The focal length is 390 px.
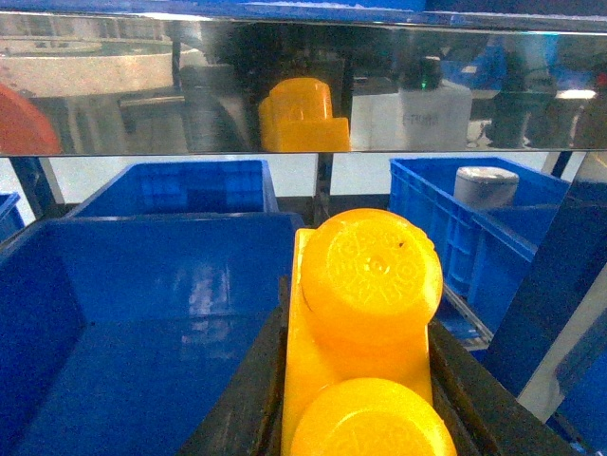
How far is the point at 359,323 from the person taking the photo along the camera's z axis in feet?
0.224

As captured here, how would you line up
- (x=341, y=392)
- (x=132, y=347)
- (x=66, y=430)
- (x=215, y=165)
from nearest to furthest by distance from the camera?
(x=341, y=392) < (x=66, y=430) < (x=132, y=347) < (x=215, y=165)

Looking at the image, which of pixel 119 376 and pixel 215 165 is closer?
pixel 119 376

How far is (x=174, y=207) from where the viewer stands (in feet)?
3.207

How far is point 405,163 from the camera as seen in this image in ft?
3.330

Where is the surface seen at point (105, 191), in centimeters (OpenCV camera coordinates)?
(-38.3, -8.5, 72.1)

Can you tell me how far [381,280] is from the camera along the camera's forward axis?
0.070 m

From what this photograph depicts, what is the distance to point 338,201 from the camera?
1.044 metres

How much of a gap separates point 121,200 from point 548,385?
2.633ft

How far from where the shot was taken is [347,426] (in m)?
0.062

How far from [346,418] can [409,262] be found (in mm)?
29

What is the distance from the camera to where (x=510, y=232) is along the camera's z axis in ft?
1.718

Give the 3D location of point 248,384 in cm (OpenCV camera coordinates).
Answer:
(-1.1, 2.6, 6.8)

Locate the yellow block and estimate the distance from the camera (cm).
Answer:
(371, 276), 7.0 cm

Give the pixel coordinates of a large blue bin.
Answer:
(142,313)

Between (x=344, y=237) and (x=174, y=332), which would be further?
(x=174, y=332)

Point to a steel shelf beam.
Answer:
[218,95]

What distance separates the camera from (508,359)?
0.243 m

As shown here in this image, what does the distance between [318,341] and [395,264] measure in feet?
0.070
